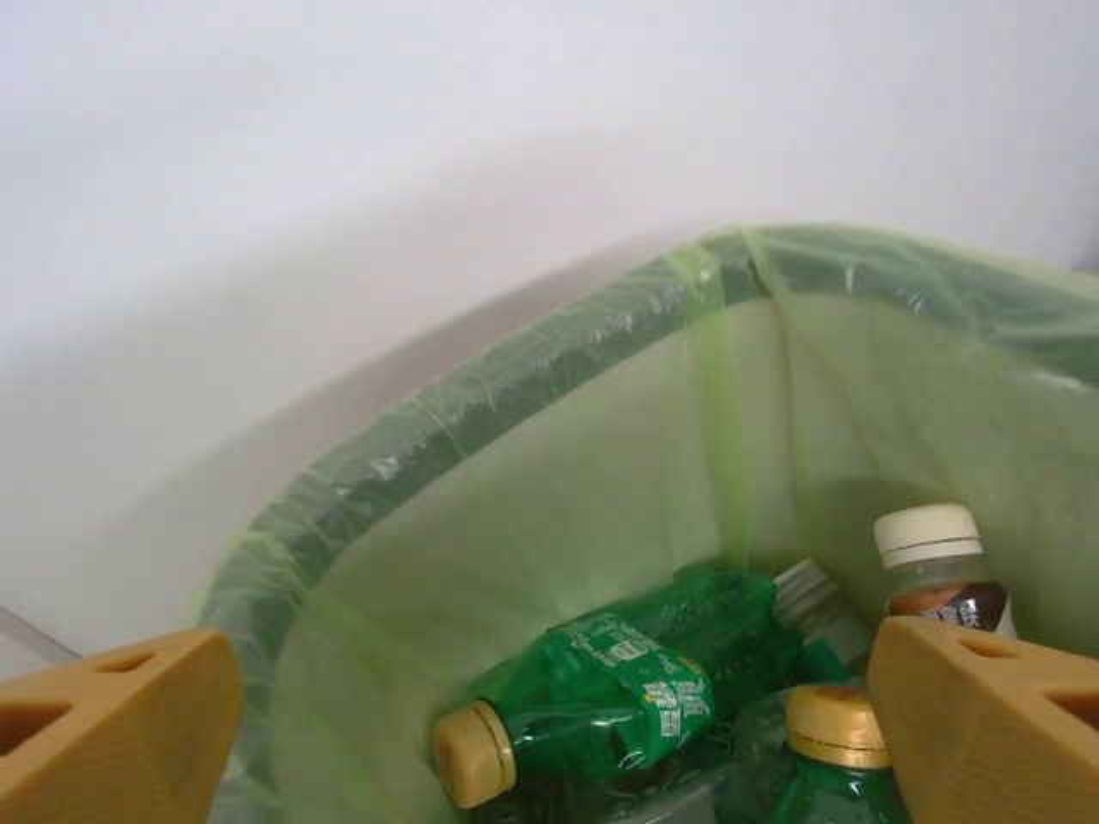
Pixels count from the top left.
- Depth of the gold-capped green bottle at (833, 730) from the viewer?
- Estimated at 19.4 centimeters.
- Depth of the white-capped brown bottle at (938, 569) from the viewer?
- Estimated at 22.0 centimeters.
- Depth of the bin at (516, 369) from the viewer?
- Estimated at 20.6 centimeters.
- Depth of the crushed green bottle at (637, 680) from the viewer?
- Estimated at 24.3 centimeters.
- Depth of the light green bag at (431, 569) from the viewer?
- Estimated at 21.6 centimeters.
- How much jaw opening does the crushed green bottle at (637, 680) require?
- That'd be about 6.5 centimeters.
